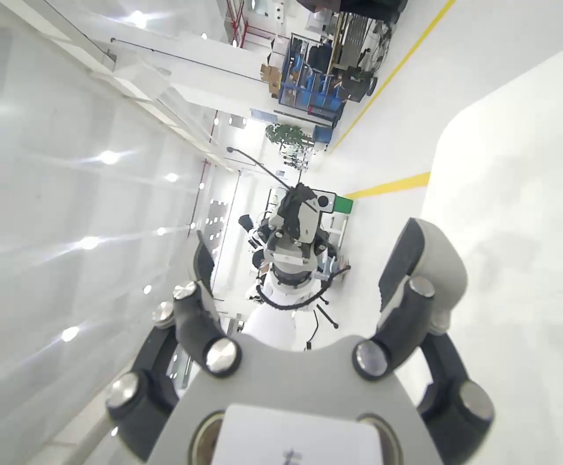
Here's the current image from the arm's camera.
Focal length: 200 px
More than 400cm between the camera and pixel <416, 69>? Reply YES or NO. NO
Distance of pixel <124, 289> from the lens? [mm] 4825mm
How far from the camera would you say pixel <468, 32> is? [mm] 1401mm
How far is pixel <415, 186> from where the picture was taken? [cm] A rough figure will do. 153cm
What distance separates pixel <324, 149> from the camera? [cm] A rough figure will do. 581cm
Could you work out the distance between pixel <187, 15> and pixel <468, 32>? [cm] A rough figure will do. 602cm
